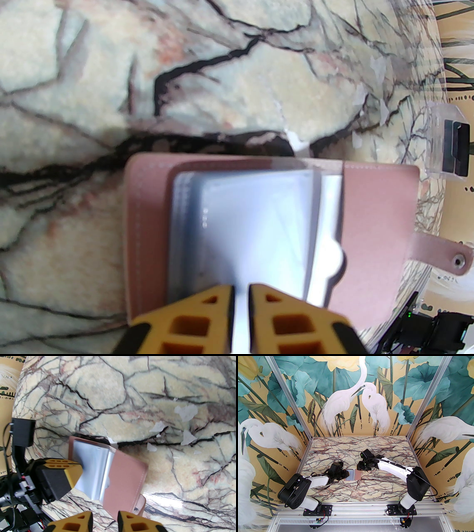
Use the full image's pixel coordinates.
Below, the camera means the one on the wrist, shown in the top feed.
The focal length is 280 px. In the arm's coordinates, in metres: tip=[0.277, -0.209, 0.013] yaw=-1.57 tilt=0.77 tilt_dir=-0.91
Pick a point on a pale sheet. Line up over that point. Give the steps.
Pale sheet: pixel (249, 222)
Where the gripper would land: (213, 276)
Offset right in the image ≈ 0.006 m
Offset up in the image ≈ 0.024 m
Image right, in the arm's axes = (cos(yaw), sin(yaw)) = (cos(-1.57), sin(-1.57)) = (0.001, -1.000)
Image up, in the arm's axes = (-sin(yaw), cos(yaw)) = (1.000, 0.001)
Move = offset right × image right + offset up × image up = 0.006 × (0.001, -1.000) + 0.024 × (1.000, 0.001) = (0.024, -0.006) m
Goal = tip + move = (0.277, -0.209) + (0.024, -0.006) = (0.301, -0.215) m
Length of the move = √(0.024² + (-0.006)²) = 0.025 m
Lined up to begin with (within 0.02 m)? 0.025 ≥ 0.02, so no
